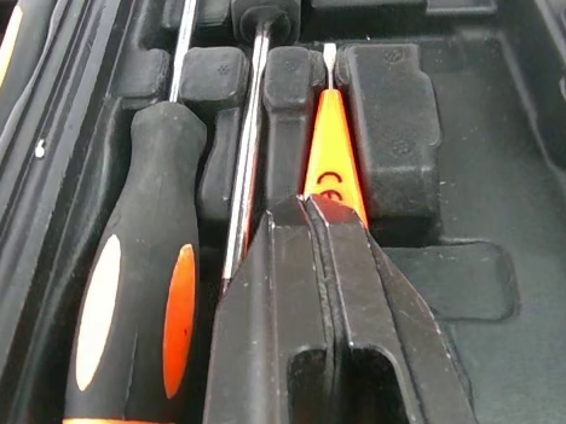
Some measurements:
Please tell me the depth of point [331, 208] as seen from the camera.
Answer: 4.7 in
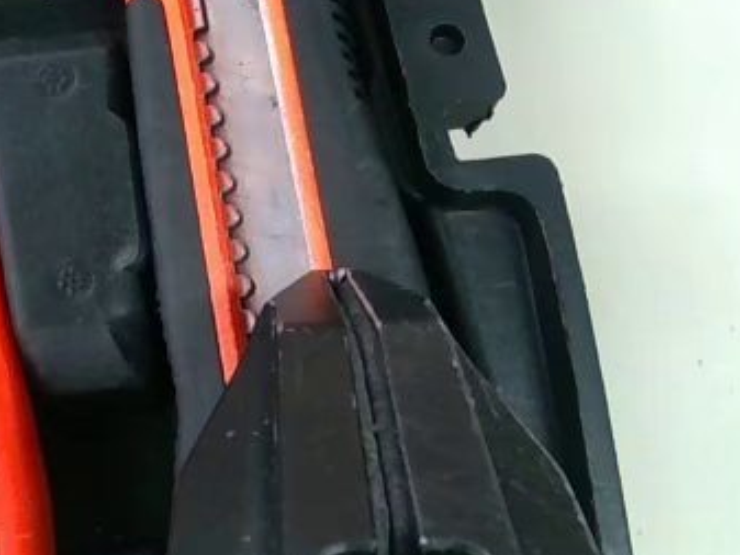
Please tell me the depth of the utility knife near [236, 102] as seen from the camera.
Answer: 4.4 in
